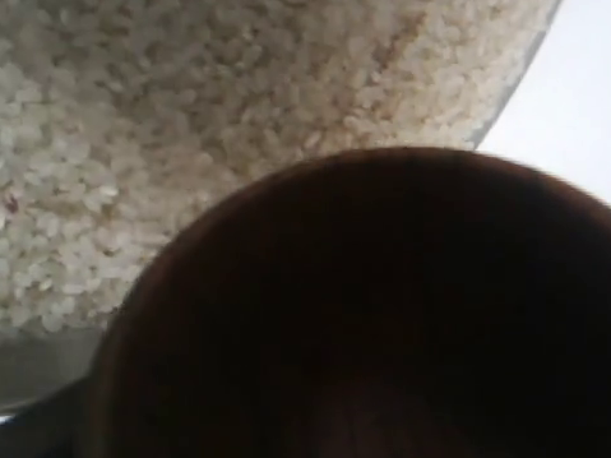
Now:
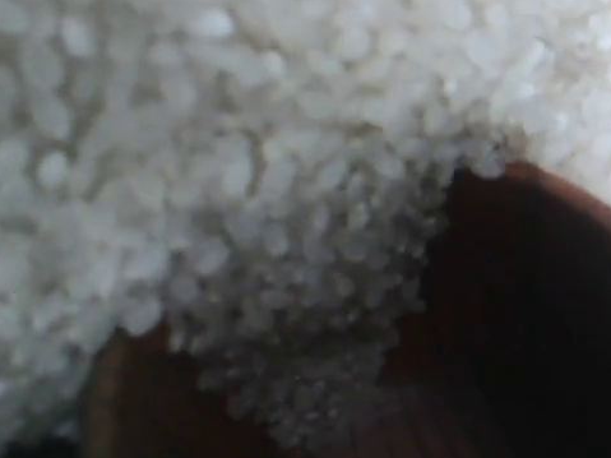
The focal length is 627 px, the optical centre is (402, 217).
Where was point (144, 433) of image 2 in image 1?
on the gripper
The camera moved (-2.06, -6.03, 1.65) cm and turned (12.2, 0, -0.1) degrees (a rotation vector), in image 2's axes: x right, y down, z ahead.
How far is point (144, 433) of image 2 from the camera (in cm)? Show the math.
Match in image 1: it moves with the camera, so can't triangulate
Depth ≈ 7.6 cm
